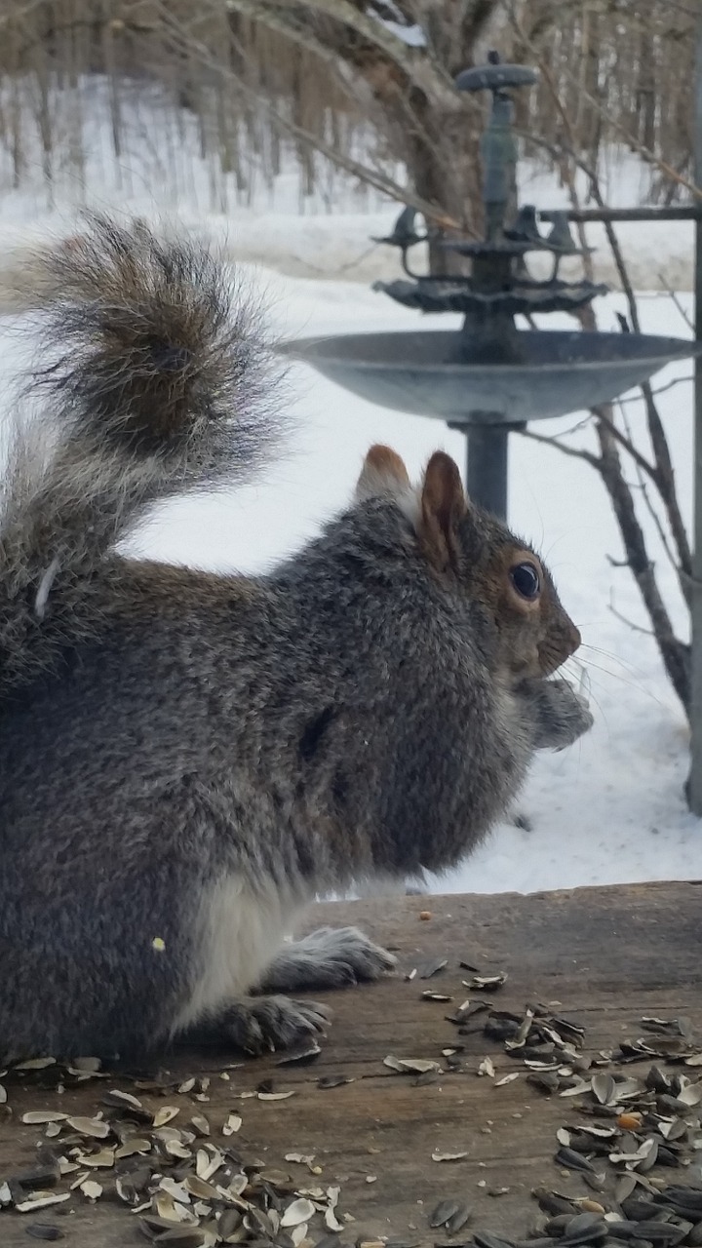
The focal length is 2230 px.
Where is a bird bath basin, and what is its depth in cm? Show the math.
Pixel: (488, 386)
Edges: (287, 352), (691, 352)
Apparent size = 691 - 287 = 404 px
Actual size ≈ 52.0 cm
Distance = focal length · actual size / apparent size = 2230 · 52.0 / 404 = 287.0 cm
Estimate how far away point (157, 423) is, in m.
2.207
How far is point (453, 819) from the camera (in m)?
2.294
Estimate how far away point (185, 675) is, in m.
2.142
